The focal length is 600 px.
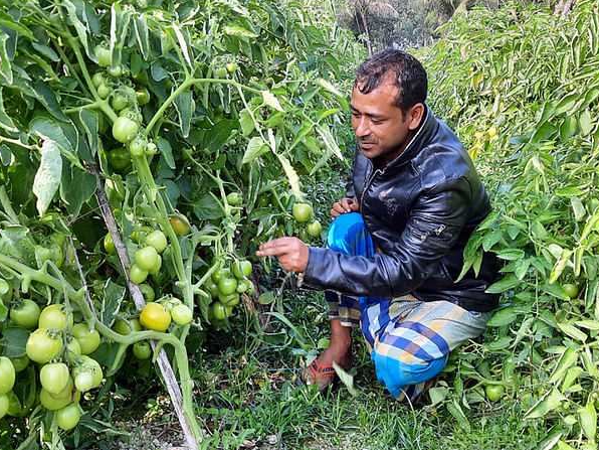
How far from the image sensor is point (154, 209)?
126 centimetres

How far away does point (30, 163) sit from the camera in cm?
114

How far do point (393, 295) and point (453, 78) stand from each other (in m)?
2.53

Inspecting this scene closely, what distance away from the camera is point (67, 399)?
3.68ft

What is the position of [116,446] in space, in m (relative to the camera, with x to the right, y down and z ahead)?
(-0.46, 0.55, 1.51)

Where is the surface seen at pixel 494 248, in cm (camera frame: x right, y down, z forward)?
(55, 6, 168)

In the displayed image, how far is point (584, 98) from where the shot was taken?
1692mm

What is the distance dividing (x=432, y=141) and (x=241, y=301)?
751 millimetres

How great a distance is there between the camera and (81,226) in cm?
140

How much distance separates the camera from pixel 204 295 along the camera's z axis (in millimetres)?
1356

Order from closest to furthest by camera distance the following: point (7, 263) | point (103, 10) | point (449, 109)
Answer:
1. point (7, 263)
2. point (103, 10)
3. point (449, 109)

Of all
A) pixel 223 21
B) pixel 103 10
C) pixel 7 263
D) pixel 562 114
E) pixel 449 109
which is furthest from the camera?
pixel 449 109

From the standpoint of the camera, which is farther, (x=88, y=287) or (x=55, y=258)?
(x=88, y=287)

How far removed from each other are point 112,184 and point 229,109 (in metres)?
0.41

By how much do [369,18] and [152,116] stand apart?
25.1 metres

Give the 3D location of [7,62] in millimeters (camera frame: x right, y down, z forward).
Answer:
(-431, -239, 893)

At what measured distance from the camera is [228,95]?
153 cm

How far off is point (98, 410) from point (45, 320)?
62cm

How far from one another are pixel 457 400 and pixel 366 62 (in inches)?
39.0

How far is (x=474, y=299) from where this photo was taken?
1.74 metres

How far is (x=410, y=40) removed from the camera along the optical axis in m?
26.0

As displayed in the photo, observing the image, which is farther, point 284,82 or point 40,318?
point 284,82

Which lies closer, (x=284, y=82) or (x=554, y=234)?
(x=284, y=82)
